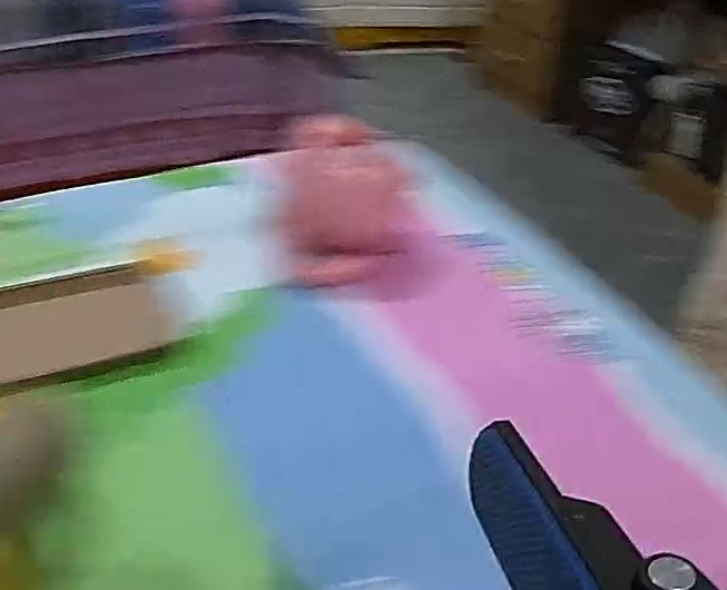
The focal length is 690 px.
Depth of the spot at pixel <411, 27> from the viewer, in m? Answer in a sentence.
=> I'd say 2.74 metres.
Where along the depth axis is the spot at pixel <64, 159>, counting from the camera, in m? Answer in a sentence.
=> It's 1.02 metres away.
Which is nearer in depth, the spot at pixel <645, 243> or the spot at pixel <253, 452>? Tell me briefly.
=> The spot at pixel <253, 452>.
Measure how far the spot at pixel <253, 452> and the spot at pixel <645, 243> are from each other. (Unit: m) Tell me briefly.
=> Looks like 1.48 metres.
